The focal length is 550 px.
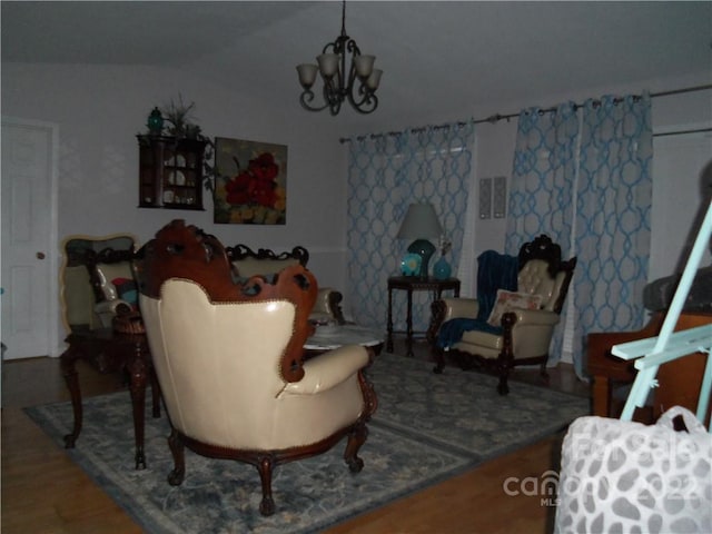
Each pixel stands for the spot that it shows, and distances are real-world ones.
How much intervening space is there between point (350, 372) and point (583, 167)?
3.43 meters

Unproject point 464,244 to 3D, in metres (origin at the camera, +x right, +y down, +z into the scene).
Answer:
(1.15, -0.24, 5.87)

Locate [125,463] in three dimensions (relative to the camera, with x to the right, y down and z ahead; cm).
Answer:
(-114, 97, 272)

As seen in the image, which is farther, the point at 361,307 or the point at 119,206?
the point at 361,307

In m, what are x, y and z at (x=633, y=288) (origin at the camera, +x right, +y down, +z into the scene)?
(2.24, 0.17, 4.45)

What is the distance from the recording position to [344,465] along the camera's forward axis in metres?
2.71

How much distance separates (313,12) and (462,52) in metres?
1.26

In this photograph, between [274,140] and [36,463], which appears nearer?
[36,463]

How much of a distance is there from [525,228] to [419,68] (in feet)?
5.82

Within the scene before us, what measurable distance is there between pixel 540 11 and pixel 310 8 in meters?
1.71

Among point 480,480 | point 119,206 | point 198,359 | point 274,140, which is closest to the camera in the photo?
point 198,359

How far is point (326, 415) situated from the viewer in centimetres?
231

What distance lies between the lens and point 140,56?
5.14 m

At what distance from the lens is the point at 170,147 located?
18.2ft

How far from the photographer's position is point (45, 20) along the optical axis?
384 centimetres

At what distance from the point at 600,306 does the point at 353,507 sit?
10.5ft

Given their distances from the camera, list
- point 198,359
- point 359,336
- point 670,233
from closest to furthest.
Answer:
point 198,359, point 359,336, point 670,233

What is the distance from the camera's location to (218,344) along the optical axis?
6.70 feet

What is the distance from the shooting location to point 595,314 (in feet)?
15.3

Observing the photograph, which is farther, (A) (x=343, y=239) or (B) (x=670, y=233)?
(A) (x=343, y=239)

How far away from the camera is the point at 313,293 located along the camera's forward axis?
2.05 m

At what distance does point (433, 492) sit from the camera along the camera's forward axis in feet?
8.10

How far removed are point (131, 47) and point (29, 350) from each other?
2902mm
